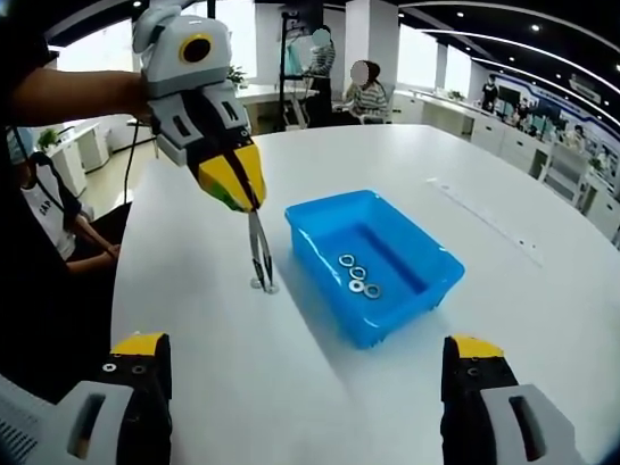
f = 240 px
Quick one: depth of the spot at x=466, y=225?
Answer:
Close to 0.342 m.
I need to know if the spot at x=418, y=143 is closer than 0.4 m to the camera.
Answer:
no
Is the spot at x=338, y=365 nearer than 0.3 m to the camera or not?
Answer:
yes
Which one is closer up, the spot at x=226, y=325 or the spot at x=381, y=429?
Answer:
The spot at x=381, y=429.
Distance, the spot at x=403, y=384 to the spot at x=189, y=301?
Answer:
0.220 m
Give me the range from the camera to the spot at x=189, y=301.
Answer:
Estimated at 0.223 m.
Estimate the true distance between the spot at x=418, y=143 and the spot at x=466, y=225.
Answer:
Best guess: 0.457 m.
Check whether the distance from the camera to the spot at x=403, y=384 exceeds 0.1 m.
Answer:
yes
